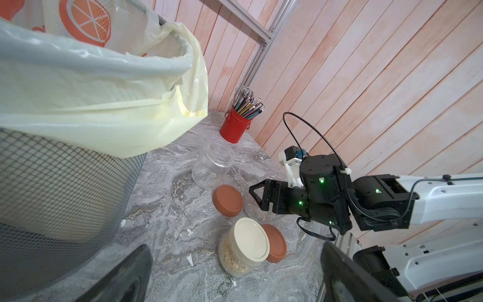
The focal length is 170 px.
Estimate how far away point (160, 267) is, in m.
0.274
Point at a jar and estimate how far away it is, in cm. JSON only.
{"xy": [213, 162], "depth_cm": 37.7}
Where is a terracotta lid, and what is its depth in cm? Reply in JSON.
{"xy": [227, 197], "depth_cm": 43.0}
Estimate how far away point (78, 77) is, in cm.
7.4
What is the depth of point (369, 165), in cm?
62.6
